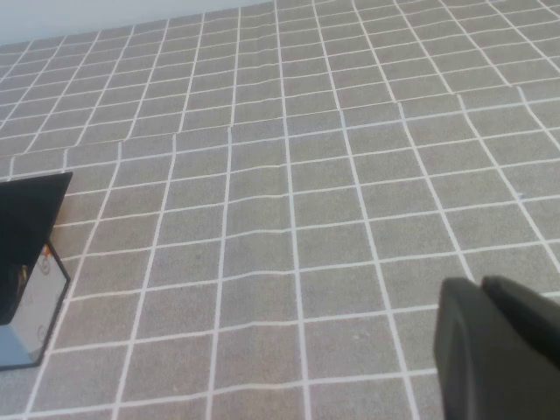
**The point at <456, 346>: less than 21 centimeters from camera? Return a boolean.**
true

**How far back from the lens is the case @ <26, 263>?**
30.8 centimeters

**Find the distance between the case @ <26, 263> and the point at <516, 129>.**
35.9 centimeters

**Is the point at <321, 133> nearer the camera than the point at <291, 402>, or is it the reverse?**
the point at <291, 402>

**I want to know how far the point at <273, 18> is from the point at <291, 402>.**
53.8 centimeters

